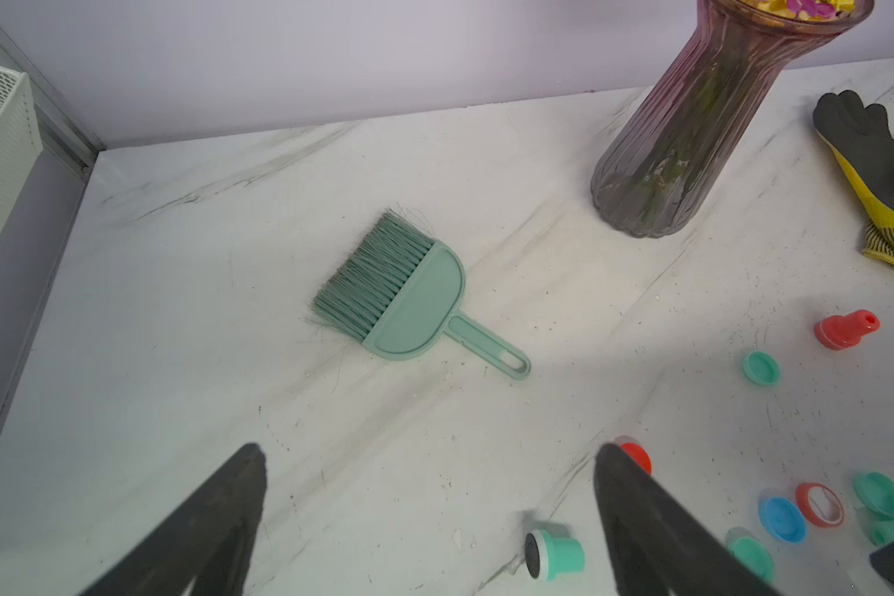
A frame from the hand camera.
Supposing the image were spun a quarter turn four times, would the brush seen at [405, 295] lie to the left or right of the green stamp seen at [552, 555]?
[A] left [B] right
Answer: A
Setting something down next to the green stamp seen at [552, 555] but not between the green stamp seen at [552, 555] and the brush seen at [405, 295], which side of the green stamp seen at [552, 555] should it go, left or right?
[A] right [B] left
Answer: A
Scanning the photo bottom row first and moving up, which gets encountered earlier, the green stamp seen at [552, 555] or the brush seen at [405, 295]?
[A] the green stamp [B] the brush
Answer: A
